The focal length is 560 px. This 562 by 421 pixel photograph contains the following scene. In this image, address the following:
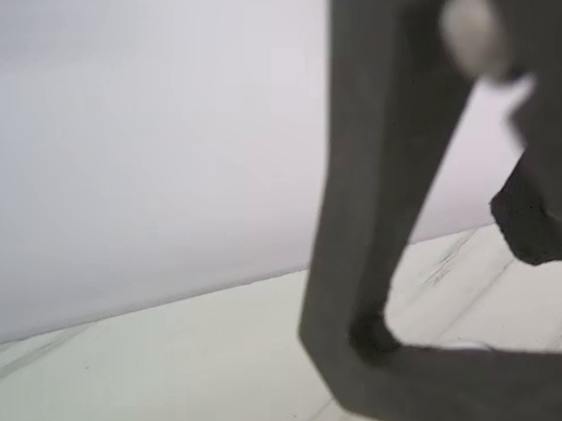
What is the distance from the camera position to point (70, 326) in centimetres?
56.8

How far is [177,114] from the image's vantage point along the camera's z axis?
0.54 meters

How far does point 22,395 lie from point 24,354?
49 millimetres

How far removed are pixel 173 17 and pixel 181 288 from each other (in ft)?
0.76

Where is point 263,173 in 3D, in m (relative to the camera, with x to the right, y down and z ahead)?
(-0.010, -0.030, 0.569)

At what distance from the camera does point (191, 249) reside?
1.941ft

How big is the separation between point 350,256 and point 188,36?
0.47 metres

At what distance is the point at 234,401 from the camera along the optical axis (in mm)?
452

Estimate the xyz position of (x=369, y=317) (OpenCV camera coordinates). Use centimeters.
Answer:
(1.2, 1.3, 7.4)

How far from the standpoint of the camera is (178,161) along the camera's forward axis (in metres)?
0.56

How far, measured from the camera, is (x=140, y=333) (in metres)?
0.55

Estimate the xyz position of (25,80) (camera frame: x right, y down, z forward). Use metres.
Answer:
(-0.174, -0.085, 0.519)

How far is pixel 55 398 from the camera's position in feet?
1.61

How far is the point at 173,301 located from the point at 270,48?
0.791 ft

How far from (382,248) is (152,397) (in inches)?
17.48

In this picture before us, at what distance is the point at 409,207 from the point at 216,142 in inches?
19.65

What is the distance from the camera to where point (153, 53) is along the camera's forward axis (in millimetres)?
519

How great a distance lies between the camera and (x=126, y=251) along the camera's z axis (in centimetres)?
58.4
